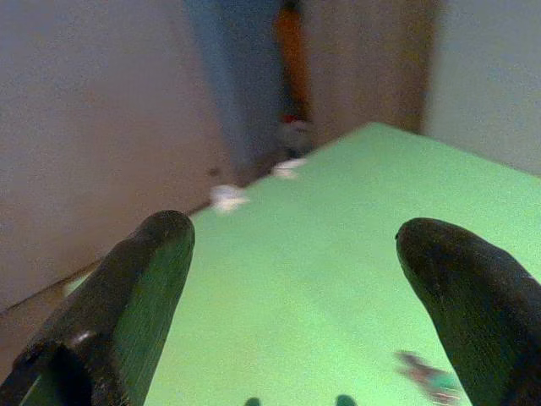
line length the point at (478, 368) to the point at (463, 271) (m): 0.02
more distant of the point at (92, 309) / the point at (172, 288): point at (172, 288)
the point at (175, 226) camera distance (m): 0.09
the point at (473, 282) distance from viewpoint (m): 0.07
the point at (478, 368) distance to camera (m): 0.07
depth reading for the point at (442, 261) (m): 0.08
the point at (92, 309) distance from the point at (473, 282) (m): 0.07
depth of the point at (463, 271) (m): 0.07
